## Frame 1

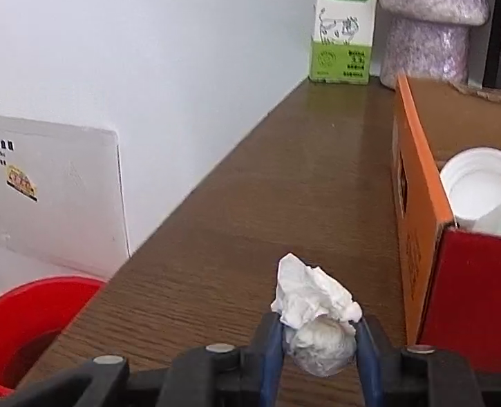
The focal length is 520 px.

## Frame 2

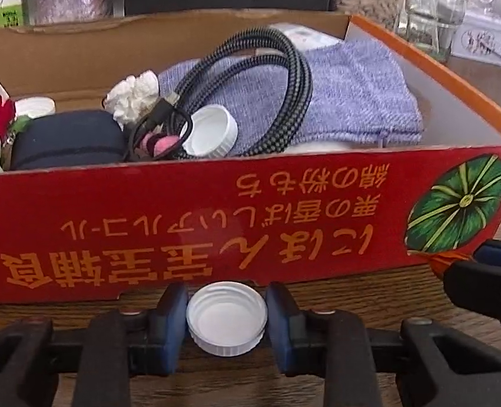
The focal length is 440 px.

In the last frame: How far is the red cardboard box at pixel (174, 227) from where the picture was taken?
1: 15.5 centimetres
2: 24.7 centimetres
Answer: 1
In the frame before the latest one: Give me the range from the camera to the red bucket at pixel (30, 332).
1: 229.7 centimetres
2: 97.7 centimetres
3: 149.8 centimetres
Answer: 2
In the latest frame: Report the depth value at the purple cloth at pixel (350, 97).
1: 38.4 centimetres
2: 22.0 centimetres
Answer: 2
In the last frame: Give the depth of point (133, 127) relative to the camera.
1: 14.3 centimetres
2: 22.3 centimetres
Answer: 2
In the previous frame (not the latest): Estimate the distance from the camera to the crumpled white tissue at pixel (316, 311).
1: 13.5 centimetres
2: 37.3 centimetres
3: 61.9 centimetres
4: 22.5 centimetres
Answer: 1
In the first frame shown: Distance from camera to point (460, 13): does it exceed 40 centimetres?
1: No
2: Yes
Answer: 2
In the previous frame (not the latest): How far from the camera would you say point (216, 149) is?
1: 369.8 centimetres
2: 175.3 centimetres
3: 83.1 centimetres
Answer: 3
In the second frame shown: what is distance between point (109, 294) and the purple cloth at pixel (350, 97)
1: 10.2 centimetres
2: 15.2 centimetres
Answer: 2
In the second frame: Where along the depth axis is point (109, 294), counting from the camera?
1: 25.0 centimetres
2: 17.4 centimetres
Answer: 2
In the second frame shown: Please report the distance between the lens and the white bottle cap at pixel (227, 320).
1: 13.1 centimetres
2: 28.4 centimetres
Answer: 1
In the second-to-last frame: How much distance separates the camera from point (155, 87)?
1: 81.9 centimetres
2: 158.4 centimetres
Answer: 1
